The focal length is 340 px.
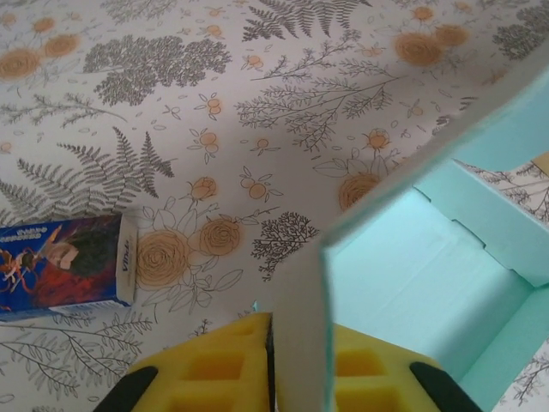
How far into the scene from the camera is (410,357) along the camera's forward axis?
2.59 inches

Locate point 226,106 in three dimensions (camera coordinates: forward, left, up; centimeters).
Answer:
(27.7, 4.2, 8.3)

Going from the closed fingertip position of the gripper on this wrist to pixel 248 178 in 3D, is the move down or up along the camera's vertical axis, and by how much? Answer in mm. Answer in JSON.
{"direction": "up", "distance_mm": 55}

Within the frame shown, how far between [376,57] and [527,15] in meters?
0.176

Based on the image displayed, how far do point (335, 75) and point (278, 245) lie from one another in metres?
0.166

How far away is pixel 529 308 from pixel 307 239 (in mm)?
139

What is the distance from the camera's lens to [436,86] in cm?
29.1

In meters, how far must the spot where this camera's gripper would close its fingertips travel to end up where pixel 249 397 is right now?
0.039

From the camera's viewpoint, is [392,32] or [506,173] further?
[392,32]

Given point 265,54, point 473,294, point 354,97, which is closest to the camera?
point 473,294

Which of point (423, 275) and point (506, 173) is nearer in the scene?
point (423, 275)

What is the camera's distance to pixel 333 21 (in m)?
0.328

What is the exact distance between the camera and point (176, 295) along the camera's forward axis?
0.207 m

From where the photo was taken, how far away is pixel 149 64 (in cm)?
29.8

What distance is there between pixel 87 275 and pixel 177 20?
26.4 cm

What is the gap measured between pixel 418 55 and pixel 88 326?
34.1 centimetres

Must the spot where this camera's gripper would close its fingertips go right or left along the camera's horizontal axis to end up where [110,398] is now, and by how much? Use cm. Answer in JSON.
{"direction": "left", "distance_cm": 3.0}

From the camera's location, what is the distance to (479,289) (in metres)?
0.209

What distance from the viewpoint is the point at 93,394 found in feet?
0.598

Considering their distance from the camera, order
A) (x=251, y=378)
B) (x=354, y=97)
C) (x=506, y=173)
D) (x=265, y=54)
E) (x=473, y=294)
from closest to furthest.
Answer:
(x=251, y=378) → (x=473, y=294) → (x=506, y=173) → (x=354, y=97) → (x=265, y=54)

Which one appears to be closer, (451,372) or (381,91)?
(451,372)

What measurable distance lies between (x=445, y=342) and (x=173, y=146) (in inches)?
9.01

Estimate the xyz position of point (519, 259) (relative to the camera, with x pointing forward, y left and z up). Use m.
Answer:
(0.206, -0.151, -0.033)

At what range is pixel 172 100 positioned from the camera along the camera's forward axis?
0.279 meters

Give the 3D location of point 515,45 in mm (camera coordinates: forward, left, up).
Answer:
(315, -227, 154)

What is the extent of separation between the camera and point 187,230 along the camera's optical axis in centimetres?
22.7

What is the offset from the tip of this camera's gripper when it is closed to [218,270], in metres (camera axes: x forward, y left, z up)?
(0.121, 0.040, -0.007)
